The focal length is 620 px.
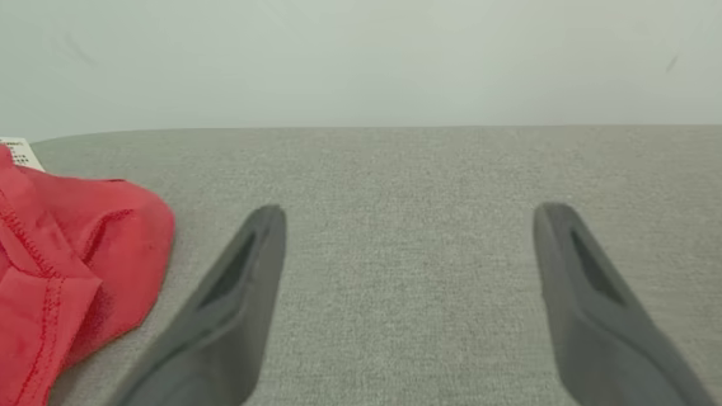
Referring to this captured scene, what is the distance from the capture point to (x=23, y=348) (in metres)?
0.240

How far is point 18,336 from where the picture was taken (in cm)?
24.2

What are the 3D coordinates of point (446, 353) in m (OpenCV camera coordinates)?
(0.035, 0.061, 0.249)

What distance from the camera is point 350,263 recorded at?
0.304m

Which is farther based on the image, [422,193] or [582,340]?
[422,193]

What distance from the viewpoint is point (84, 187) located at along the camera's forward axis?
0.316 meters

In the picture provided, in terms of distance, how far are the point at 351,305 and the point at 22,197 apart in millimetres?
151

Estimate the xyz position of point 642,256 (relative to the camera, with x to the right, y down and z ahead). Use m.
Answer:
(0.138, 0.026, 0.293)

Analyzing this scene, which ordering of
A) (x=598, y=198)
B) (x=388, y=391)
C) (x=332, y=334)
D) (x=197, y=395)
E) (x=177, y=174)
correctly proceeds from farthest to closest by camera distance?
(x=177, y=174) > (x=598, y=198) > (x=332, y=334) > (x=388, y=391) > (x=197, y=395)

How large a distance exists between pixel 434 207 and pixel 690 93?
0.410 metres

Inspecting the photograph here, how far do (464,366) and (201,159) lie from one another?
9.94 inches

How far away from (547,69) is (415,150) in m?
0.262

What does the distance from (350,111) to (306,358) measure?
410 millimetres

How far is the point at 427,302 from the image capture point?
0.905 feet

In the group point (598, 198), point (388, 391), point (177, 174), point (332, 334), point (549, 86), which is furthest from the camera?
point (549, 86)

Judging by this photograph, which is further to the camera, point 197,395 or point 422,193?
point 422,193

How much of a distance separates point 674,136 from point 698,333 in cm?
21.9

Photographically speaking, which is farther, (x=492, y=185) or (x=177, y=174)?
(x=177, y=174)

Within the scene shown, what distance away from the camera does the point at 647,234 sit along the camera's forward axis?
310 millimetres

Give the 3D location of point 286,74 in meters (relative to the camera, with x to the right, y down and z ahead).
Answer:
(-0.072, -0.128, 0.620)

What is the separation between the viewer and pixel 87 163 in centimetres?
44.8

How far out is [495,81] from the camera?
0.611m

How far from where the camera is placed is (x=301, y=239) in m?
0.326
